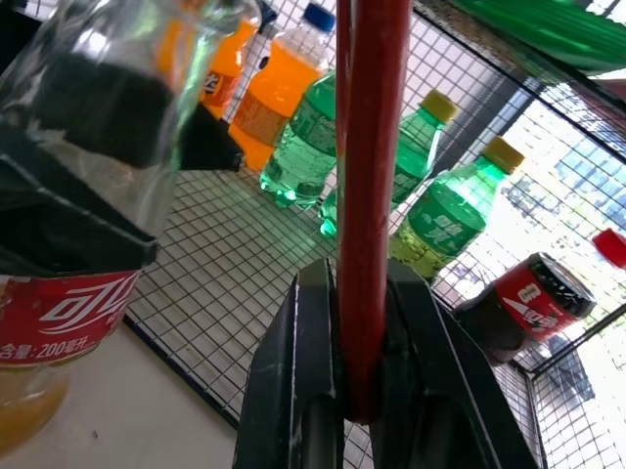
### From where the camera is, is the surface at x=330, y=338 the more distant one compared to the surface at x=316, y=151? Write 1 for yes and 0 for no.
0

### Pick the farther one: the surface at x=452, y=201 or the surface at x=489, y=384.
The farther one is the surface at x=452, y=201.

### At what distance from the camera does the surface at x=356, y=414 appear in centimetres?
Roughly 6.6 cm.

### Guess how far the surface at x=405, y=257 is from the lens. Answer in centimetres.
The camera is 35.7 cm from the surface at x=405, y=257.

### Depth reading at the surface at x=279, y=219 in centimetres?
About 36.5 cm.

